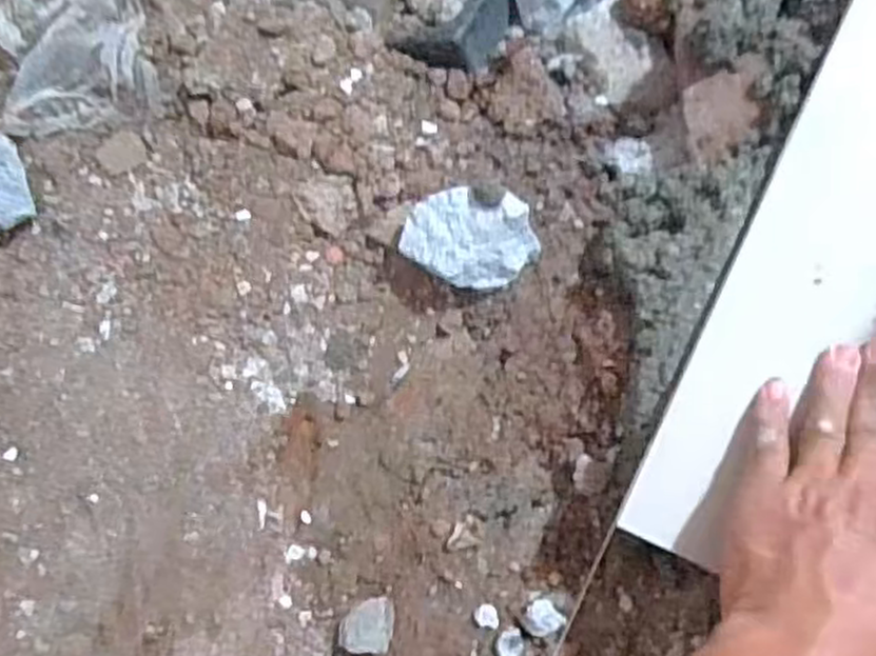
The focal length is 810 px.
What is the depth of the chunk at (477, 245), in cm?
45.8
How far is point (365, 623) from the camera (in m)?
0.446
